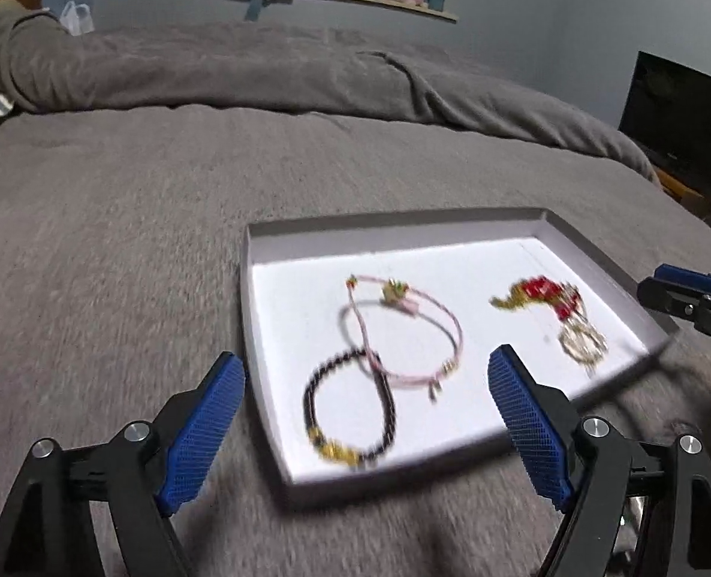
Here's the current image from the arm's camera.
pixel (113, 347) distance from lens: 18.9cm
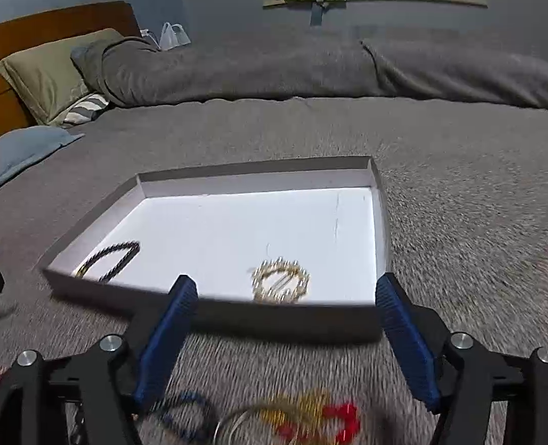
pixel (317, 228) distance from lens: 27.3cm
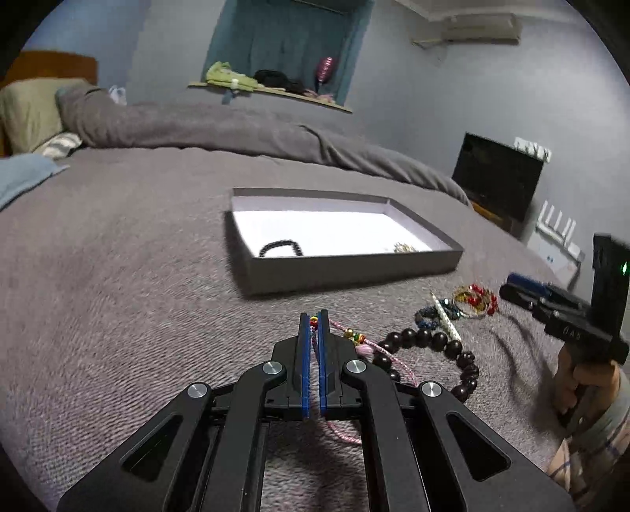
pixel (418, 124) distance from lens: 217.0cm
